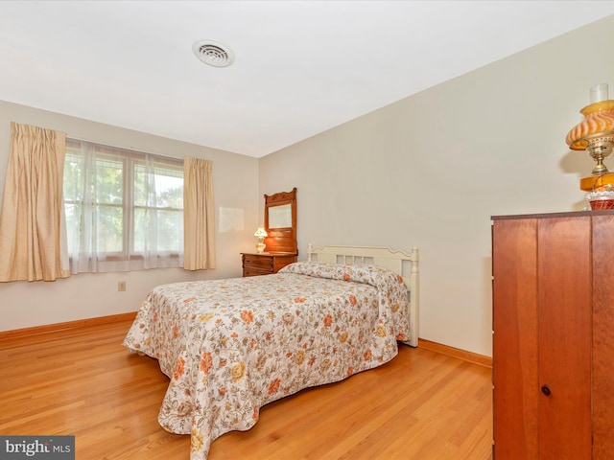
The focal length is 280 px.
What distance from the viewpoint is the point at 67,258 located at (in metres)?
2.97

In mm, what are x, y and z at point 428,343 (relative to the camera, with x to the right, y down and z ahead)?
(1065, 998, 2498)

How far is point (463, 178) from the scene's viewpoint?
7.52 ft

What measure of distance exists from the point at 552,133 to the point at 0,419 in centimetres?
367

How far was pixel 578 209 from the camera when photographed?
5.86 ft

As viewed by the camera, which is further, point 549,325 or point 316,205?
point 316,205

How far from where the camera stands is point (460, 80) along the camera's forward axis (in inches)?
91.2

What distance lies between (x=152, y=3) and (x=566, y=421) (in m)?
2.71

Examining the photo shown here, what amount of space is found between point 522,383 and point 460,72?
2.23 m

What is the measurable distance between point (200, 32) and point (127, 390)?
236 cm

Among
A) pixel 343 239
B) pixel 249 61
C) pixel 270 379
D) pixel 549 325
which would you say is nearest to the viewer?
pixel 549 325

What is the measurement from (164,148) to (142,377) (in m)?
2.74

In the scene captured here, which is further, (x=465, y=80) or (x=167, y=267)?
(x=167, y=267)

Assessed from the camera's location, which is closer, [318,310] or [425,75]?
[318,310]

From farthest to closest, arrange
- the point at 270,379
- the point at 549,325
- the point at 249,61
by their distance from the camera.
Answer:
the point at 249,61
the point at 270,379
the point at 549,325

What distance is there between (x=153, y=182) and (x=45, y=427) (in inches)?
106

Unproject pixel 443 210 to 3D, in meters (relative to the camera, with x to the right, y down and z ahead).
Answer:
(1.15, -0.17, 2.40)

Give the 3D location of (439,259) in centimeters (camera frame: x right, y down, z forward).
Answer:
(113, 25, 242)

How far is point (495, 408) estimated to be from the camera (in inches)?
46.5

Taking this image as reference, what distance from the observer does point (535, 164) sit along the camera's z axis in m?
1.94

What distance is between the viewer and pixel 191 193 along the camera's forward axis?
378 centimetres

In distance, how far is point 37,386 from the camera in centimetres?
187

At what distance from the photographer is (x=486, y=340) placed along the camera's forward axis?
214 centimetres
